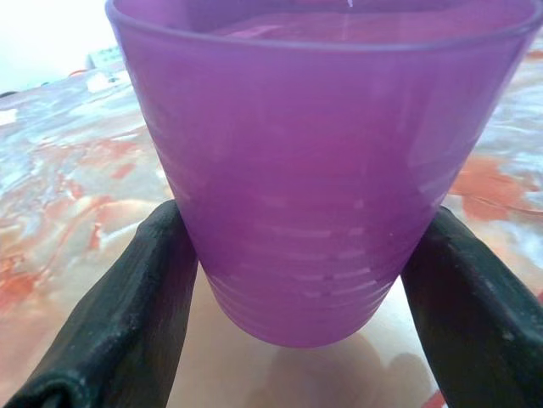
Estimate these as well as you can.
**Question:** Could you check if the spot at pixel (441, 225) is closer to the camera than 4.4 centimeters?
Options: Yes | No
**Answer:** No

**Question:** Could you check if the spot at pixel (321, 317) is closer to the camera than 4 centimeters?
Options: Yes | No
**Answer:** No

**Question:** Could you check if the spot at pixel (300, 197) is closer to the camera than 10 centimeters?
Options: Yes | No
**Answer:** Yes

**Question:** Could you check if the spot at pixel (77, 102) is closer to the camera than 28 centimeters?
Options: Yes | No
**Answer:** No

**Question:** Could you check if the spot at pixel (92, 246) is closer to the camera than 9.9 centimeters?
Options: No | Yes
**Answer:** No

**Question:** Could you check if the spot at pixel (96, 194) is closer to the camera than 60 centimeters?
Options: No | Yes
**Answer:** Yes

